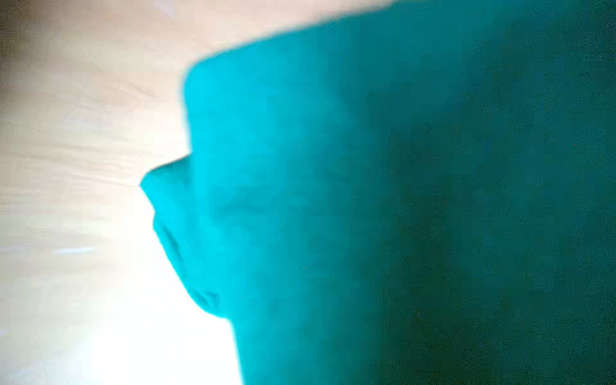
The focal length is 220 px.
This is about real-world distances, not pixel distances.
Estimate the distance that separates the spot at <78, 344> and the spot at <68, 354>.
0.4 inches
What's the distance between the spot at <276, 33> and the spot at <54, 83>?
6.3 inches
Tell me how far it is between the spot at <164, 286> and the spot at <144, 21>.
6.8 inches
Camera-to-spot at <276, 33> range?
5.8 inches
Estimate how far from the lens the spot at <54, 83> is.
6.0 inches
